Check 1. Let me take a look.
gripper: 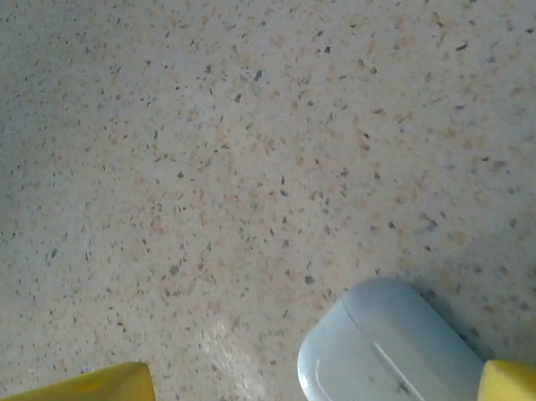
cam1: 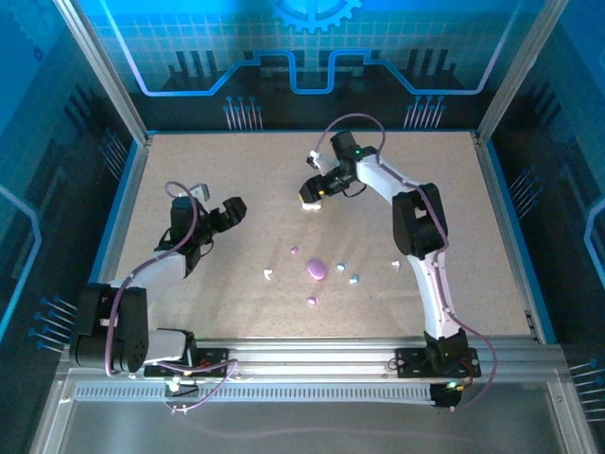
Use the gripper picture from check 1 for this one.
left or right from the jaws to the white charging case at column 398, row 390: Right.
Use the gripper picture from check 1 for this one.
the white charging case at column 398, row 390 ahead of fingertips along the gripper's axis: 12 mm.
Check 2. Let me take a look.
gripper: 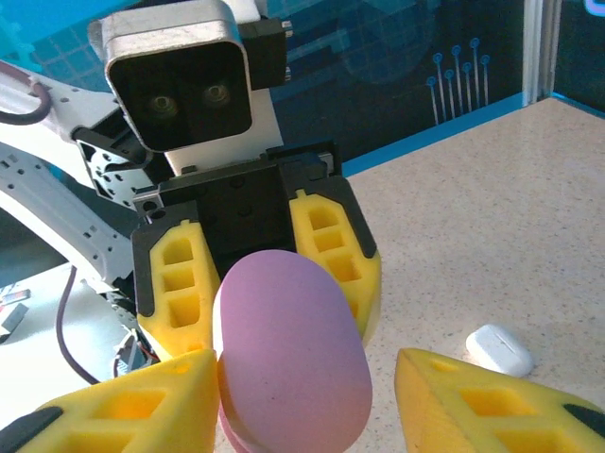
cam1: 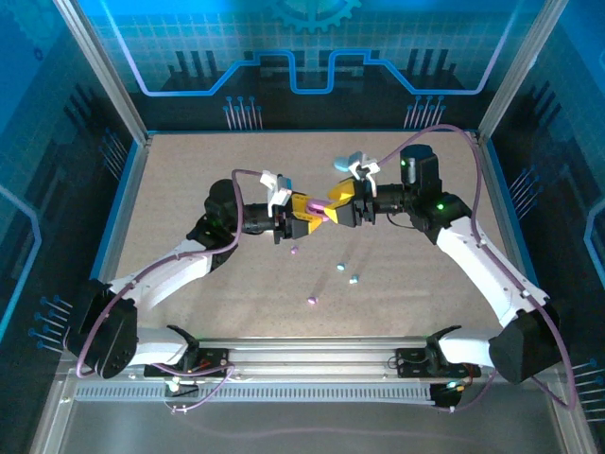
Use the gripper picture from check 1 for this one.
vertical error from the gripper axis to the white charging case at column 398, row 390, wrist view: Down by 15 mm.
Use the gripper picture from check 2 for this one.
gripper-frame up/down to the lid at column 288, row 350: Up by 5 mm.
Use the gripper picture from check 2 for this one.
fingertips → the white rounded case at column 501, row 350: 349 mm.
